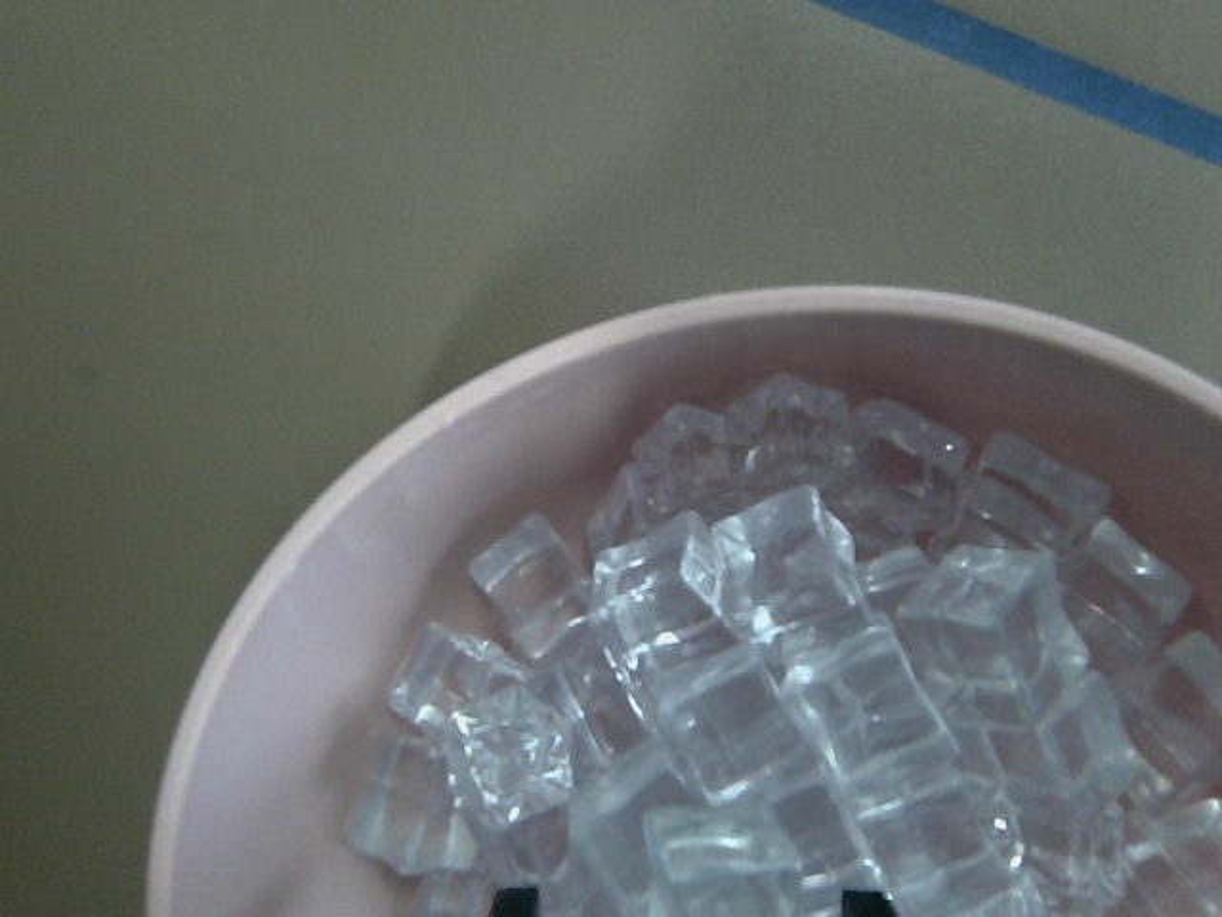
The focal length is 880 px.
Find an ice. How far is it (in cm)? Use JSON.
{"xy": [531, 581], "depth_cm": 18.6}
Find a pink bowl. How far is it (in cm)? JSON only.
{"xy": [264, 768], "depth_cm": 15.2}
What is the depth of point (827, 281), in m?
0.212
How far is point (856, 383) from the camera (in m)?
0.160
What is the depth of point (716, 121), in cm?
21.0
